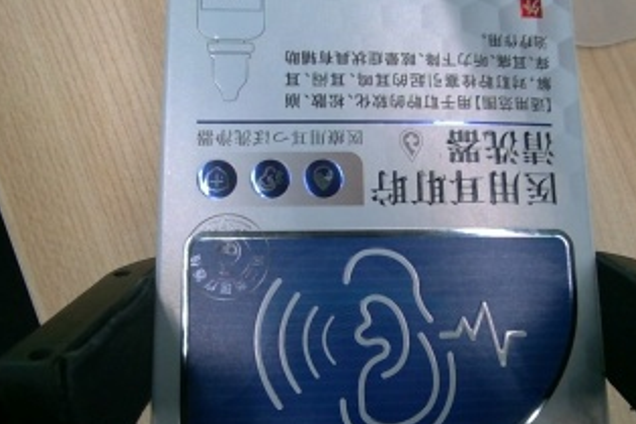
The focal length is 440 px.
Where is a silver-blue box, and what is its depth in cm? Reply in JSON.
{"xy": [369, 240], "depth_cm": 7.8}
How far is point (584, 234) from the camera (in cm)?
8.2
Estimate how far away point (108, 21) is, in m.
0.124
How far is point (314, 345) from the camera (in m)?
0.074
